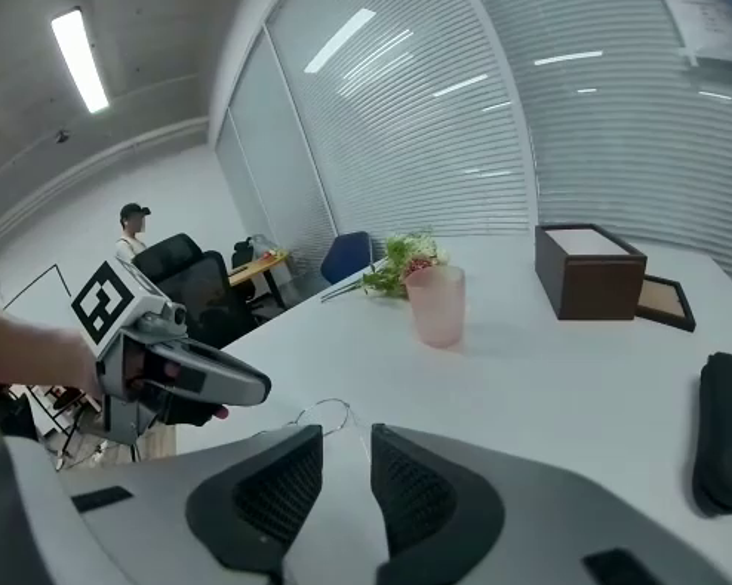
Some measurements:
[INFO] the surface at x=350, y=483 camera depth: 15.6 centimeters
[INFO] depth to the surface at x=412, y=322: 38.1 centimeters
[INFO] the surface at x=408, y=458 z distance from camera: 7.2 centimeters
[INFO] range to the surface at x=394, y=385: 25.8 centimeters
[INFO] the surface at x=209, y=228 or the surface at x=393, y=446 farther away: the surface at x=209, y=228
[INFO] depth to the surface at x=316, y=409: 24.9 centimeters
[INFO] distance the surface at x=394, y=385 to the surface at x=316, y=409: 10.2 centimeters
